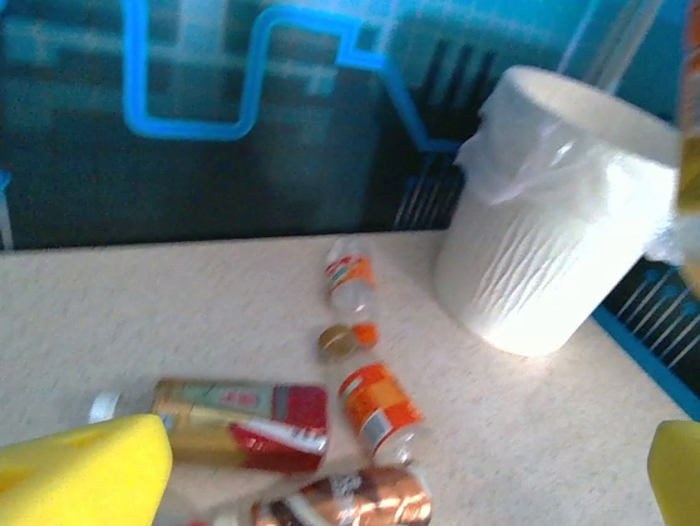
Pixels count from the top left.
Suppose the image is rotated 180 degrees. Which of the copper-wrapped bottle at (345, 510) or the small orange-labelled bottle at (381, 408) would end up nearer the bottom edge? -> the small orange-labelled bottle
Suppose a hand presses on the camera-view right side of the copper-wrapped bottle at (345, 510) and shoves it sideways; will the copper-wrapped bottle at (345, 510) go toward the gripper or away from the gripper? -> away from the gripper
